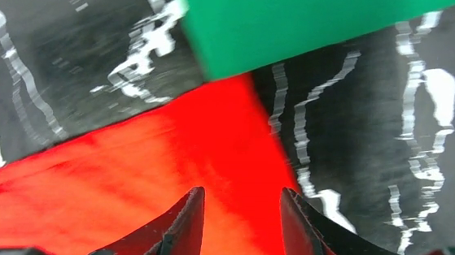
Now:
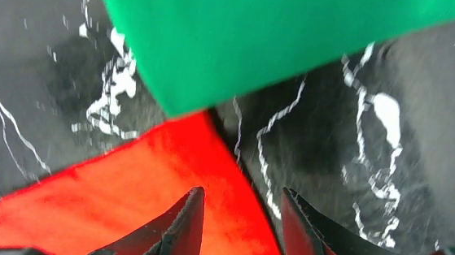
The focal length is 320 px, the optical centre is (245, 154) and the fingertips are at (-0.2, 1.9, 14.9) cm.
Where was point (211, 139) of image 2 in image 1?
[249, 107]
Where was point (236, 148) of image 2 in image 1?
[271, 118]
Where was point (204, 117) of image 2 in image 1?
[244, 83]
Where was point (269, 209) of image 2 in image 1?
[301, 187]
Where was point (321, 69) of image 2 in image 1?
[376, 38]
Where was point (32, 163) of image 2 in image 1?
[45, 126]
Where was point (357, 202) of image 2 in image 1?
[396, 184]
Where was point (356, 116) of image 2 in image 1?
[403, 90]
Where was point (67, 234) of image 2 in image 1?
[79, 206]
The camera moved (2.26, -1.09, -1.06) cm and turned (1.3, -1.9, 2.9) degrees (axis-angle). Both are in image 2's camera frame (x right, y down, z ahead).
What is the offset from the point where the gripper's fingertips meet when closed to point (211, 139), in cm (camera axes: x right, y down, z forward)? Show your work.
Match in image 1: (249, 107)
Lens distortion: small
With the camera's turn undone = (249, 107) rotated by (-1.3, 1.9, -2.9) degrees = (257, 114)
Parallax in x = 257 - 211 = 46 px
Pixels from centre = 257 - 245 = 12 px
Depth = (focal length × move right - pixels from centre × move ahead) / parallax = (320 × 2.26 - 12 × (-1.06)) / 46 = (723.2 - (-12.72)) / 46 = 735.92 / 46 = 16.0 cm
Right of the camera = (x - centre x) × depth / focal length = (211 - 245) × 16.0 / 320 = -1.7 cm
Down from the camera = (y - centre y) × depth / focal length = (139 - 154) × 16.0 / 320 = -0.8 cm
Offset = (right, down, depth) - fingertips = (-1.7, -0.8, 16.0) - (-0.2, 1.9, 14.9) = (-1.5, -2.7, 1.1) cm
Between the fingers? no
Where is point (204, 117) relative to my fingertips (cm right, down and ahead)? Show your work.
Match in image 1: (244, 83)
Lens distortion: small
With the camera's turn undone = (244, 83) rotated by (-1.3, 1.9, -2.9) degrees = (251, 90)
Parallax in x = 251 - 204 = 47 px
Pixels from centre = 251 - 245 = 6 px
Depth = (focal length × move right - pixels from centre × move ahead) / parallax = (320 × 2.26 - 6 × (-1.06)) / 47 = (723.2 - (-6.36)) / 47 = 729.56 / 47 = 15.5 cm
Right of the camera = (x - centre x) × depth / focal length = (204 - 245) × 15.5 / 320 = -2.0 cm
Down from the camera = (y - centre y) × depth / focal length = (117 - 154) × 15.5 / 320 = -1.8 cm
Offset = (right, down, depth) - fingertips = (-2.0, -1.8, 15.5) - (-0.2, 1.9, 14.9) = (-1.8, -3.7, 0.6) cm
Between the fingers? no
